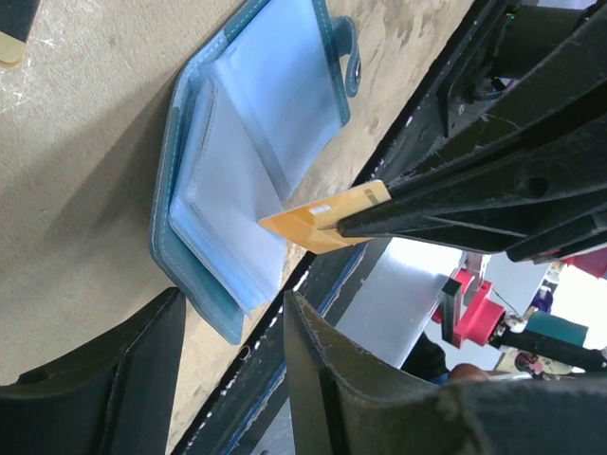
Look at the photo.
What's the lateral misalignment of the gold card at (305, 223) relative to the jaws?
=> right 0.031 m
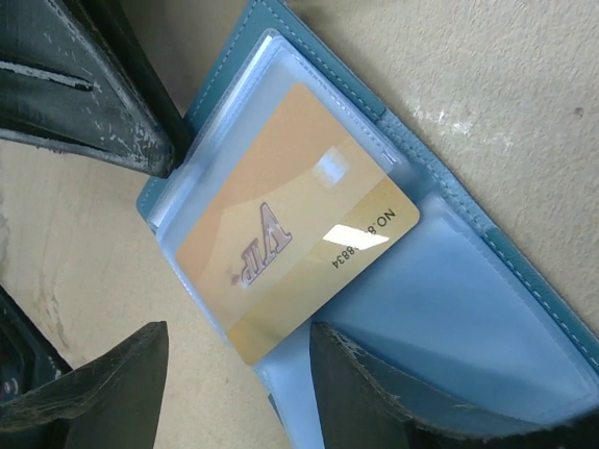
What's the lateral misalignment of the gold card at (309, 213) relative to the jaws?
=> right 0.022 m
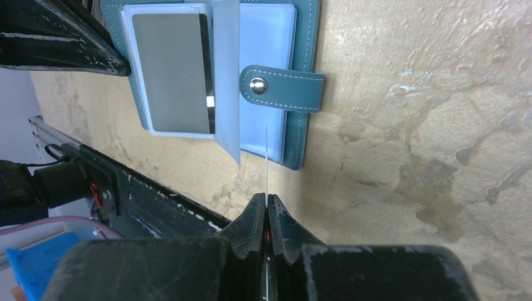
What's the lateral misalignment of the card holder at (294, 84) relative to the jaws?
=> right 0.015 m
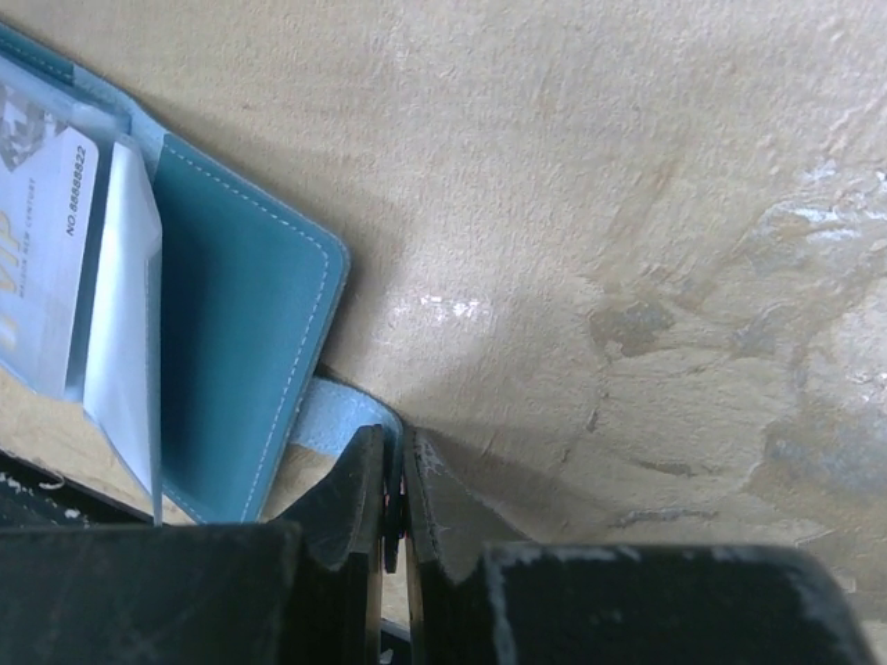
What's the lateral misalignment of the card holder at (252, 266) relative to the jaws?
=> left 0.036 m
